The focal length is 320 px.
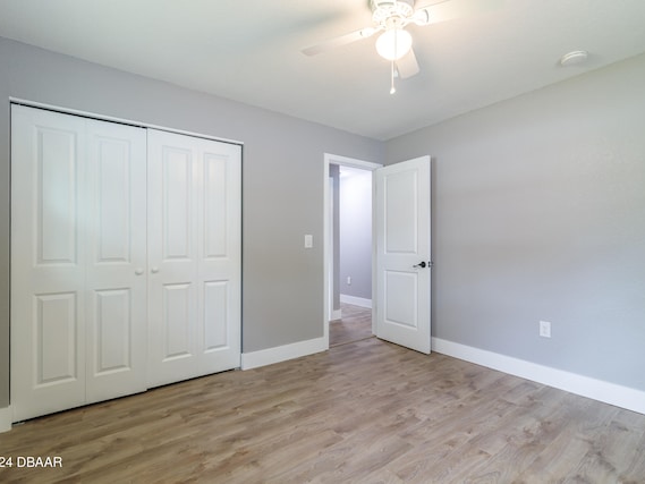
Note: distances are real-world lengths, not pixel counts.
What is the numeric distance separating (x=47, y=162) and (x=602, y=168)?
3894 millimetres

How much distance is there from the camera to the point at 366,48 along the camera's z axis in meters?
2.10

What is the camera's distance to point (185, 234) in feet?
8.90

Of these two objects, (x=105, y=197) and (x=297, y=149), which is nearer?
(x=105, y=197)

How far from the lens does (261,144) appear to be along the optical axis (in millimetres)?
3072

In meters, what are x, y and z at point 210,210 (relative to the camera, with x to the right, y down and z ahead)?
(-0.97, -0.28, 2.83)

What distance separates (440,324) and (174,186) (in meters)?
2.88

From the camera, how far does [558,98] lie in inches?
97.7

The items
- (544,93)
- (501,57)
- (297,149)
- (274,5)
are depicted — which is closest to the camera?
(274,5)

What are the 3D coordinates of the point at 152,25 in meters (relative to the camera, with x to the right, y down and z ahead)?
(-1.01, -1.29, 1.95)

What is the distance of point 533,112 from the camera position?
263 cm

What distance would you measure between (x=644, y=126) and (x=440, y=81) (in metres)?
1.41

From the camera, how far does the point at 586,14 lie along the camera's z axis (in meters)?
1.74

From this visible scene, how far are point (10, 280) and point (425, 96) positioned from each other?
3316 millimetres

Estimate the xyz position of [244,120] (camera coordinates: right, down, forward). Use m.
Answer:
(-0.71, -1.12, 2.98)

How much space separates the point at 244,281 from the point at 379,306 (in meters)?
1.73

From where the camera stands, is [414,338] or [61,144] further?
[414,338]

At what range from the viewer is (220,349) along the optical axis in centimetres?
288

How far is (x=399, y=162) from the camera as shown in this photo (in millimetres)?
3758

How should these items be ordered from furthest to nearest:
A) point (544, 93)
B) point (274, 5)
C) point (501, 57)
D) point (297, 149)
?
point (297, 149) > point (544, 93) > point (501, 57) > point (274, 5)

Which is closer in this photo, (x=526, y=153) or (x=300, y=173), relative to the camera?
(x=526, y=153)

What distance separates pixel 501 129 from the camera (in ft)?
9.35

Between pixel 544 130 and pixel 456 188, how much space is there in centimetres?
88
